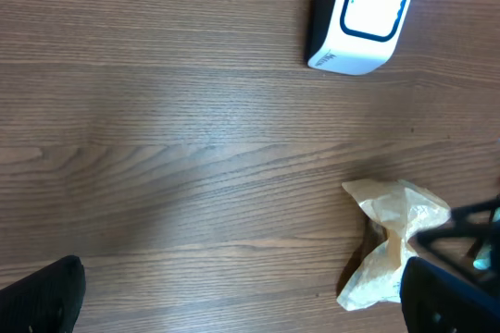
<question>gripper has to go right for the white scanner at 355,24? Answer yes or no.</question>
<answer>Yes.</answer>
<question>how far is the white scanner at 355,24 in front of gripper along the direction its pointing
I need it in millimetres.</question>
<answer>289 millimetres.</answer>
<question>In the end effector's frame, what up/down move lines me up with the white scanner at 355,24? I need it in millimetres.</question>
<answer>69 millimetres up.</answer>
